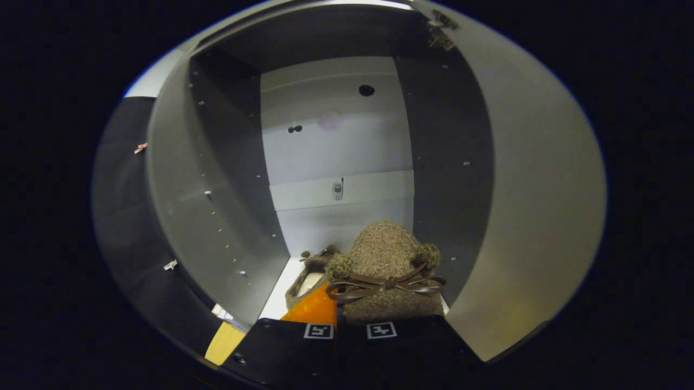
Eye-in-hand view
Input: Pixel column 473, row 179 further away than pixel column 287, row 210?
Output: No.
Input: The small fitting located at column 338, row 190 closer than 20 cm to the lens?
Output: No.
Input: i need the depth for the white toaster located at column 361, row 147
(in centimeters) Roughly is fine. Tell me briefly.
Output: This image doesn't seem to have a white toaster in it.
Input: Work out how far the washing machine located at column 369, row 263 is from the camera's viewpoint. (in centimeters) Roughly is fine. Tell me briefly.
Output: I don't see any washing machine in this image.
